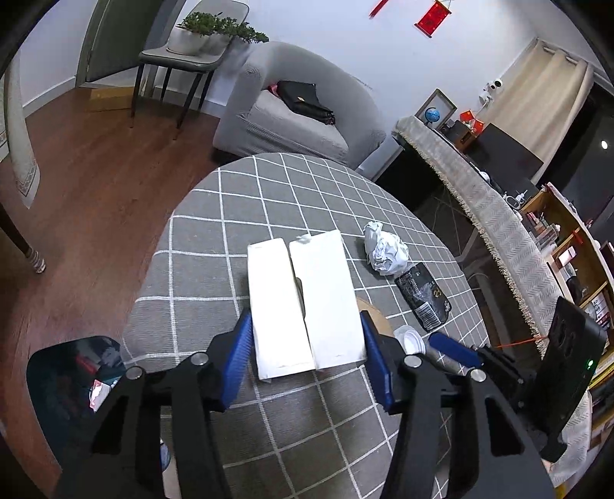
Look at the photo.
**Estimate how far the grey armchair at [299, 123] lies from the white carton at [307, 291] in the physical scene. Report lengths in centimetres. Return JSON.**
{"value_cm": 97.8}

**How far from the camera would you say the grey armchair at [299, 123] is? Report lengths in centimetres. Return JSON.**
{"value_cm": 90.2}

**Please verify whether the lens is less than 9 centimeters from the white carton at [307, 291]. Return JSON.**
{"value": false}

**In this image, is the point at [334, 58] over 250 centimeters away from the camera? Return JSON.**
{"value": false}

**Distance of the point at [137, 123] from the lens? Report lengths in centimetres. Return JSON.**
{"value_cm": 91.6}

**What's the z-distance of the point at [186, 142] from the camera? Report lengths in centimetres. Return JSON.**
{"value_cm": 101.9}

